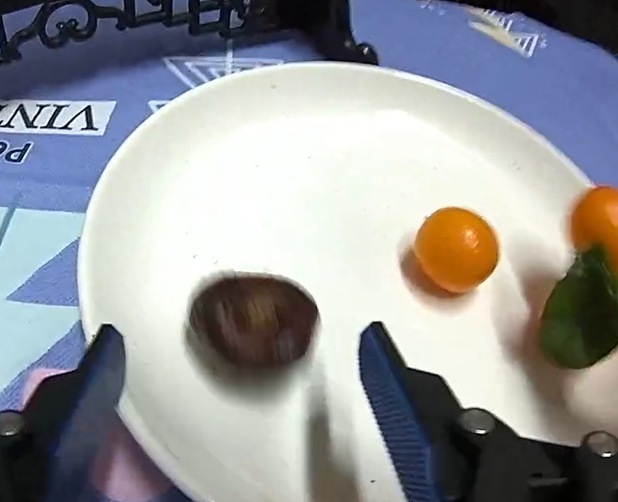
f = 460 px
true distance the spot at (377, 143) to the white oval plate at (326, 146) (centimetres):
3
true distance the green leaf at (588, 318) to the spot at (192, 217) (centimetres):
17
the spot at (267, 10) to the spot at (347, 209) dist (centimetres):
19
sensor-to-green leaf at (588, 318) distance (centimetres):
15
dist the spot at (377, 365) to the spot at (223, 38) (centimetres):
30
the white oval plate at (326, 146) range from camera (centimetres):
24
